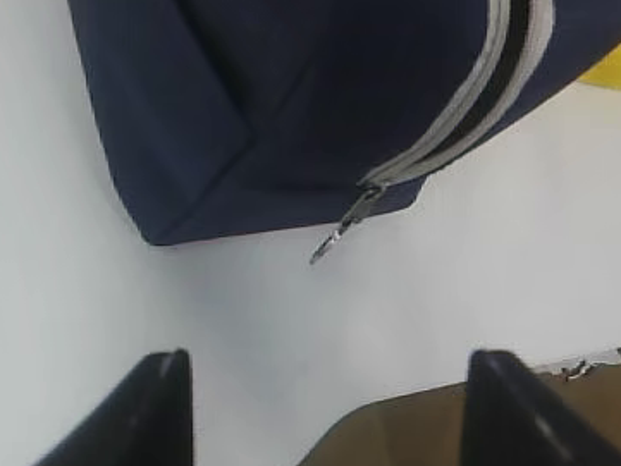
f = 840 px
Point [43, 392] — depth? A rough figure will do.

Roughly 0.34 m.

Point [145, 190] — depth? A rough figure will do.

Roughly 0.34 m.

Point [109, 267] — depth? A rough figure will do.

Roughly 0.37 m.

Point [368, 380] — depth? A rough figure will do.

Roughly 0.40 m.

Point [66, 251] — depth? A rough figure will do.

Roughly 0.36 m.

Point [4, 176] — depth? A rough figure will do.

Roughly 0.36 m.

